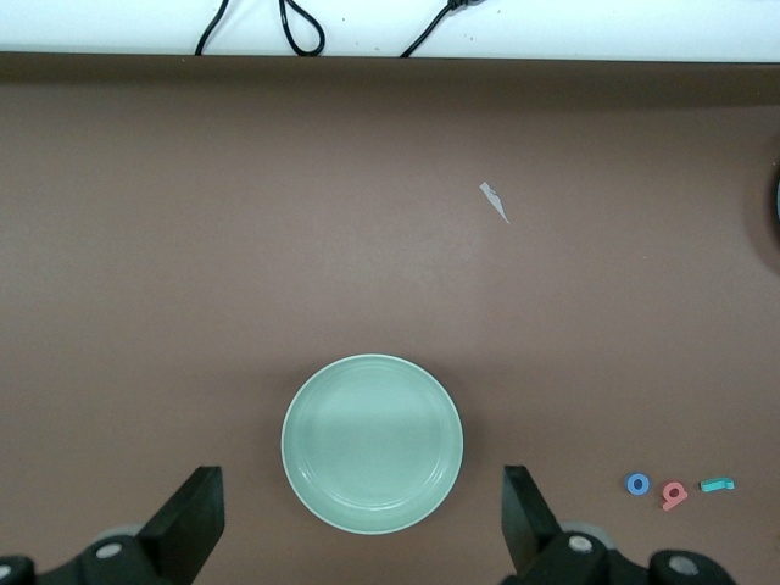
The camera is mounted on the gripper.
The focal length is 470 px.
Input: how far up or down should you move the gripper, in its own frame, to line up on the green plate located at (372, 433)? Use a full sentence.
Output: The gripper's vertical error to the green plate located at (372, 433), expressed in its own frame, is 4.9 in down.
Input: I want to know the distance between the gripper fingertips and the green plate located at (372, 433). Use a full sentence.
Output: Measured from the fingertips, the green plate is 15.2 in away.
